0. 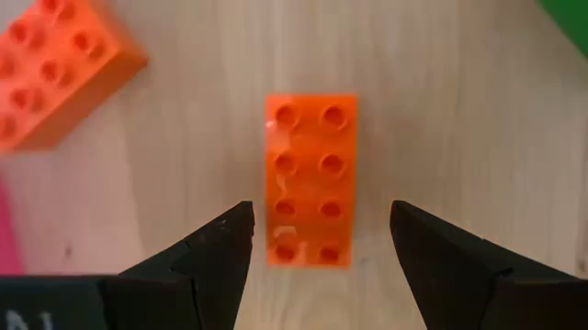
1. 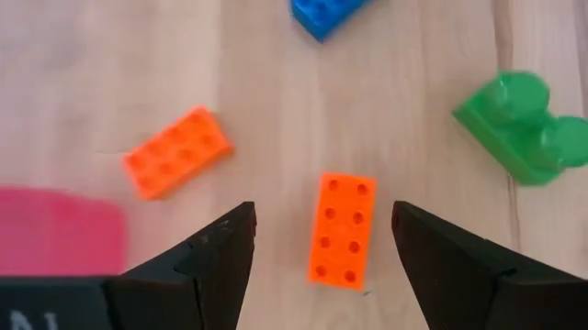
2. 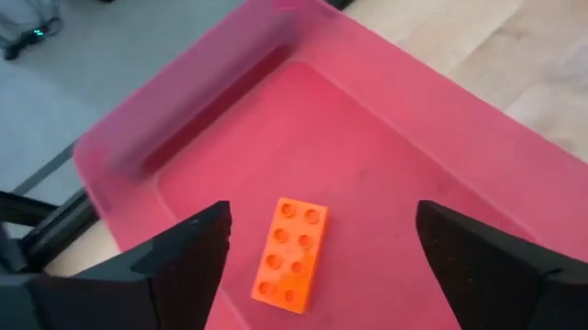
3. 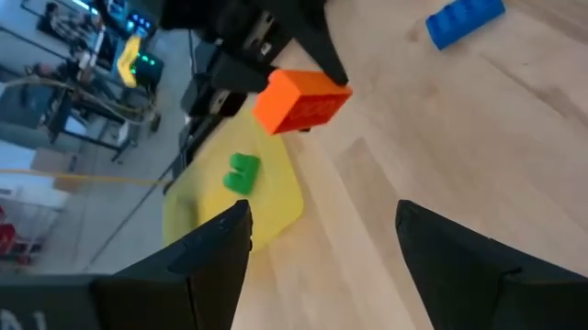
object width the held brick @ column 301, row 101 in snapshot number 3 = 1.4 inches.
